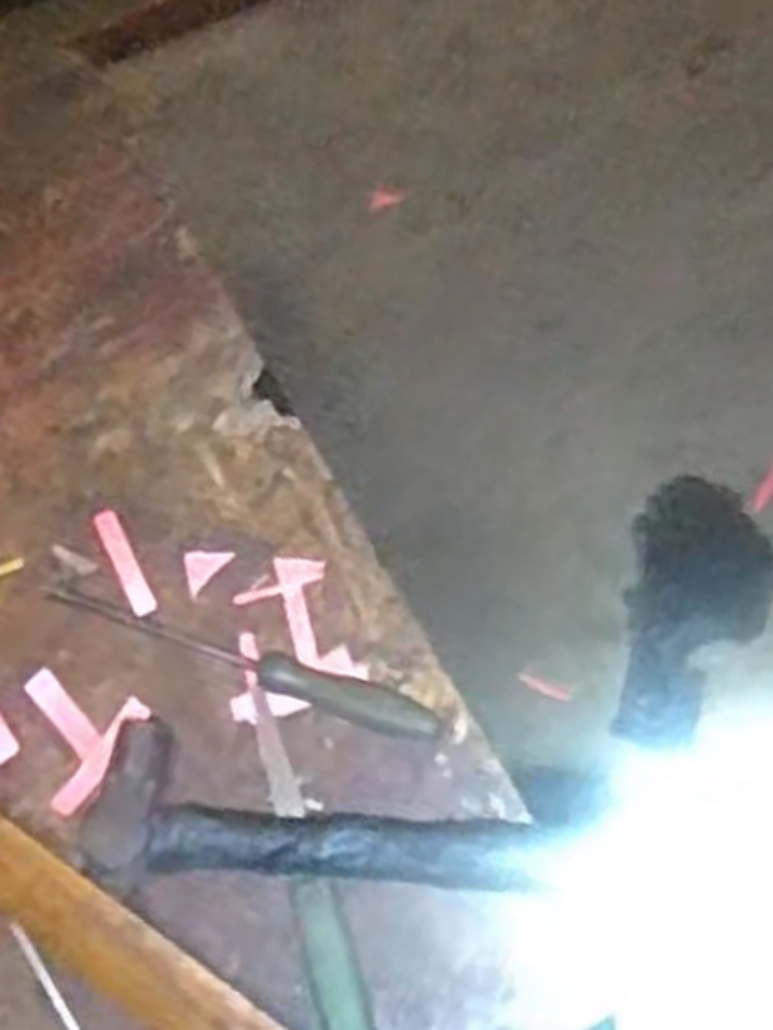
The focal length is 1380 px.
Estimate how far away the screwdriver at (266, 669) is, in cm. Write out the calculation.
Edges: (48, 592), (448, 733)
Physical size parallel to the image plane ≈ 24.1 cm
Size in the image = sqrt((448 - 48)^2 + (733 - 592)^2) = 424 px
Distance = focal length * physical size / size in the image = 1380 * 24.1 / 424 = 78.4 cm
